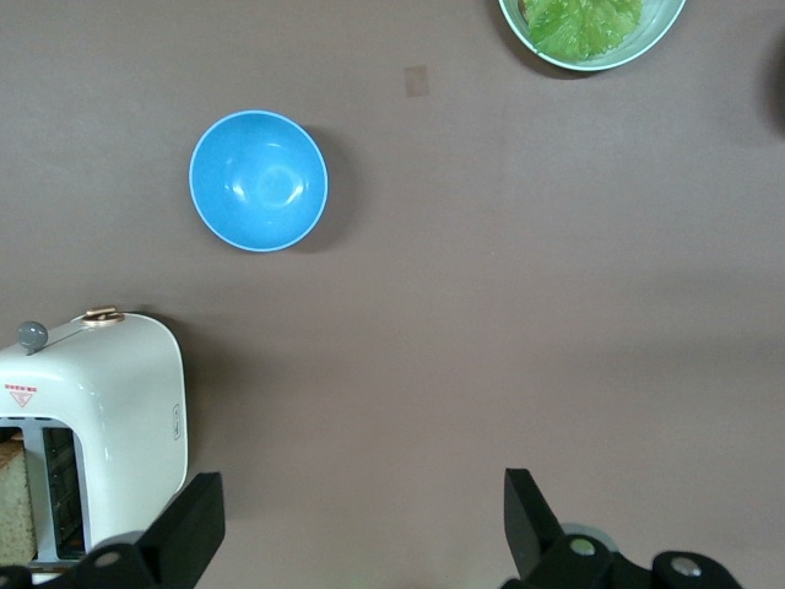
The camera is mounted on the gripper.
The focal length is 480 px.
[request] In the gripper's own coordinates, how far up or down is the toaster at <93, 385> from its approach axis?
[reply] Down 1.2 inches.
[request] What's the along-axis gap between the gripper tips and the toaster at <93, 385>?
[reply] Around 9.1 inches.
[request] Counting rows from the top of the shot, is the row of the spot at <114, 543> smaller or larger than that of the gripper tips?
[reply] Larger.
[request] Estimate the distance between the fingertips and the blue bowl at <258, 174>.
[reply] Around 16.4 inches.
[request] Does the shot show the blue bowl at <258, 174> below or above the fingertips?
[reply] Above.
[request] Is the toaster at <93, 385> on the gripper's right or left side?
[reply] Left.
